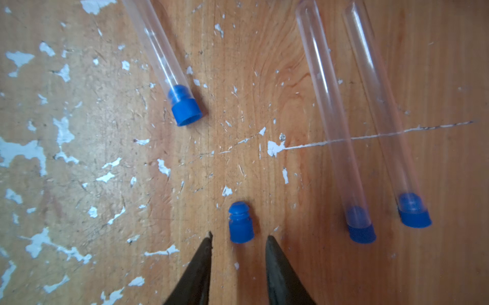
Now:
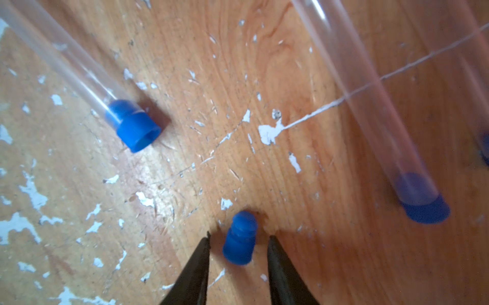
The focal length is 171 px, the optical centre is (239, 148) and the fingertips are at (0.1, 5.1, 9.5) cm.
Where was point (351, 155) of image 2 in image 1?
[323, 182]
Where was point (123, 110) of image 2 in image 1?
[182, 93]
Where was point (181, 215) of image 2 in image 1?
[188, 190]
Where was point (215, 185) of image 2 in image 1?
[224, 173]
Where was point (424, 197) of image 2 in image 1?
[363, 223]
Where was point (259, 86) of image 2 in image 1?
[276, 114]
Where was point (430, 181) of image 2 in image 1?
[367, 214]
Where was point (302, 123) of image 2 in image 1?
[297, 149]
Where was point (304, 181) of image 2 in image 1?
[288, 192]
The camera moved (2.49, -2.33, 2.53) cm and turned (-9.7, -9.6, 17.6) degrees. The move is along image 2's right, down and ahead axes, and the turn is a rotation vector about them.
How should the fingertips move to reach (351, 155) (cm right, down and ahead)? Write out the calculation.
Match in image 1: (323, 182)
Lens distortion: small
With the camera's turn undone = (323, 182) rotated by (9.7, 9.6, -17.6) degrees = (364, 121)
Parallax in y = 121 - 155 = -34 px
Pixels from centre = 121 - 148 = -27 px
Depth = (focal length · move down - pixels from centre · move ahead) / parallax = (171 · (-2.33) - (-27) · 2.53) / (-34) = (-398.43 - (-68.31)) / (-34) = -330.12 / (-34) = 9.7 cm
Right of the camera = (x - centre x) · depth / focal length = (351 - 239) · 9.7 / 171 = 6.4 cm
Down from the camera = (y - centre y) · depth / focal length = (155 - 148) · 9.7 / 171 = 0.4 cm
From the fingertips = (right, down, depth) - fingertips = (6.4, 0.4, 9.7) - (0.1, 5.1, 9.5) = (6.3, -4.7, 0.2) cm
Between the fingers? no
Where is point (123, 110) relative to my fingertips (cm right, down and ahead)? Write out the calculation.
Match in image 1: (182, 93)
Lens distortion: small
With the camera's turn undone = (182, 93) rotated by (9.7, 9.6, -17.6) degrees = (191, 79)
Parallax in x = 191 - 123 = 68 px
Pixels from centre = 191 - 239 = -48 px
Depth = (focal length · move right - pixels from centre · move ahead) / parallax = (171 · 2.49 - (-48) · 2.53) / 68 = (425.79 - (-121.44)) / 68 = 547.23 / 68 = 8.0 cm
Right of the camera = (x - centre x) · depth / focal length = (123 - 239) · 8.0 / 171 = -5.4 cm
Down from the camera = (y - centre y) · depth / focal length = (110 - 148) · 8.0 / 171 = -1.8 cm
From the fingertips = (right, down, depth) - fingertips = (-5.4, -1.8, 8.0) - (0.1, 5.1, 9.5) = (-5.5, -6.9, -1.5) cm
Between the fingers? no
